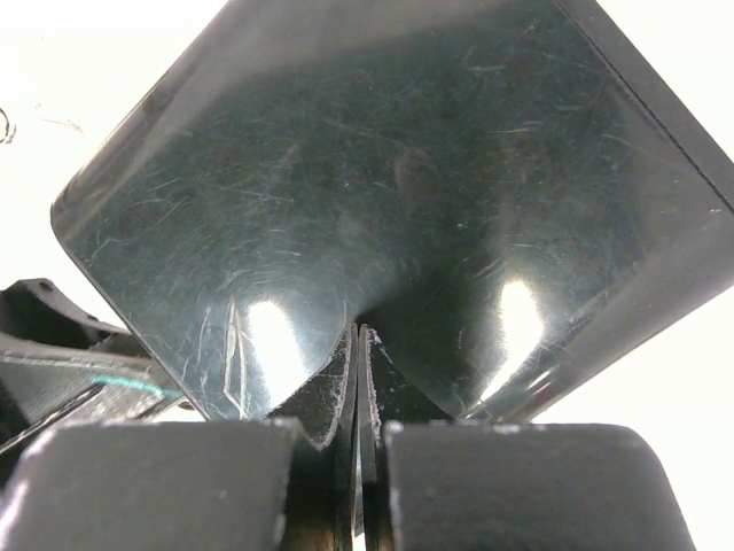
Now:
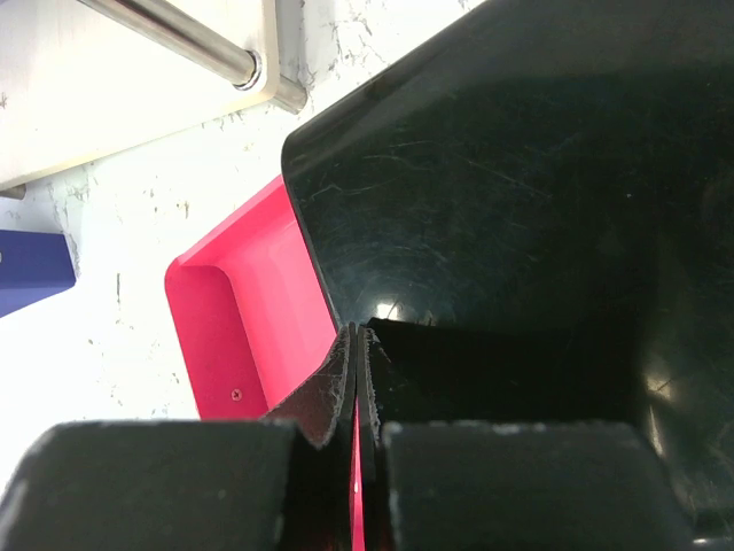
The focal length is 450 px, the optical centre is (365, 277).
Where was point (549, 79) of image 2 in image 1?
[260, 104]
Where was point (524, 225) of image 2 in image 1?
[281, 229]
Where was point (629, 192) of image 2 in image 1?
[346, 181]
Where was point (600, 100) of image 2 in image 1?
[302, 114]
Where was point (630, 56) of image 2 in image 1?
[312, 75]
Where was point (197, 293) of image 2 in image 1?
hidden
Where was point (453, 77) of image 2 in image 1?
[182, 116]
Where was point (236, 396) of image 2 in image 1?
hidden
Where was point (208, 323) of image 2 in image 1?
hidden
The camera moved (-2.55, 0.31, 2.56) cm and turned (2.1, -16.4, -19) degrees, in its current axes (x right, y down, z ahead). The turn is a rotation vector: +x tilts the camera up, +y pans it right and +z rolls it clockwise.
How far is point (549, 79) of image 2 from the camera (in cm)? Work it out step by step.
Match in image 1: (260, 104)
Lens distortion: small
Without the rotation = (260, 104) rotated by (-2.1, 16.4, 19) degrees = (447, 121)
Shift in x = 447 − 549 = -102 px
Pixels from centre = 447 − 365 = 82 px
Depth = (focal length × move right − pixels from centre × move ahead) ÷ shift = (450 × (-2.55) − 82 × 2.56) ÷ (-102) = (-1147.5 − 209.92) ÷ (-102) = -1357.42 ÷ (-102) = 13.3 cm
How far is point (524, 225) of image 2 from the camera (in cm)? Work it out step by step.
Match in image 1: (281, 229)
Lens distortion: small
Without the rotation = (281, 229) rotated by (-2.1, 16.4, 19) degrees = (426, 242)
Shift in x = 426 − 524 = -98 px
Pixels from centre = 426 − 365 = 61 px
Depth = (focal length × move right − pixels from centre × move ahead) ÷ shift = (450 × (-2.55) − 61 × 2.56) ÷ (-98) = (-1147.5 − 156.16) ÷ (-98) = -1303.66 ÷ (-98) = 13.3 cm
